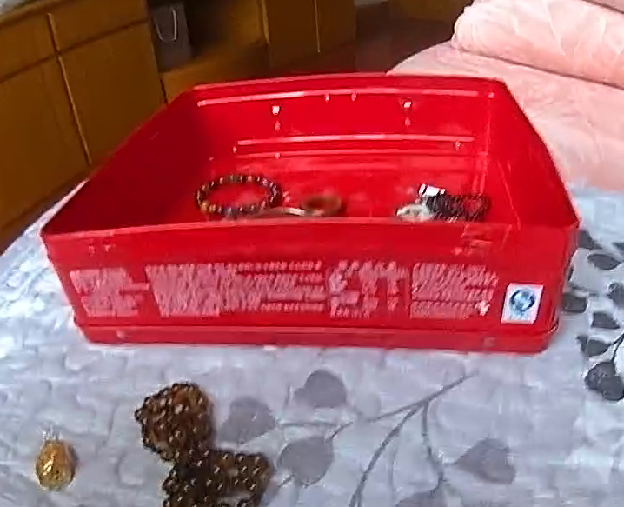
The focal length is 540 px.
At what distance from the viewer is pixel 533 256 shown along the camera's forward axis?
202 mm

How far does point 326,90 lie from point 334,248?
8.98 inches

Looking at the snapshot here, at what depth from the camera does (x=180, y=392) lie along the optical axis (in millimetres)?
219

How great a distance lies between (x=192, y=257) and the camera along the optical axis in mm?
227

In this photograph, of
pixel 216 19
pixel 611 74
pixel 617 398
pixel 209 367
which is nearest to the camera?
pixel 617 398

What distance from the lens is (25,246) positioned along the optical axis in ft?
1.24

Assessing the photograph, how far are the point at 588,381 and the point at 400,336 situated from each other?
90 millimetres

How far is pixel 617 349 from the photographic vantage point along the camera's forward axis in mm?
228

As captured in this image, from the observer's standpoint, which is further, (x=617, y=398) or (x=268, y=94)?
(x=268, y=94)

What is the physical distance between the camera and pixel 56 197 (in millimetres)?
1550

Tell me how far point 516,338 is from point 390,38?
316.4 cm

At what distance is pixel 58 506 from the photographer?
18.7 cm

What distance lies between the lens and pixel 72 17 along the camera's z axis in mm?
1443

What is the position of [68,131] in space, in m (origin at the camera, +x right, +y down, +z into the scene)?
(-0.762, -0.425, 1.553)

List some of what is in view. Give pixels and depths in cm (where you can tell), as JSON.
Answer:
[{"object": "dark bracelet", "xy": [454, 205]}, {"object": "ring", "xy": [319, 205]}, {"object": "red tin box", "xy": [319, 294], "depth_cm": 22.8}, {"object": "beaded bracelet", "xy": [239, 192]}, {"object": "small gold charm", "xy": [54, 462], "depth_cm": 20.1}, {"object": "brown bead necklace", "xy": [201, 453]}]

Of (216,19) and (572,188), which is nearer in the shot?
(572,188)

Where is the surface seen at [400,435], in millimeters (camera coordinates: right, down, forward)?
(35, 72, 201)

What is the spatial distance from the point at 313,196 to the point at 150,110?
165.1cm
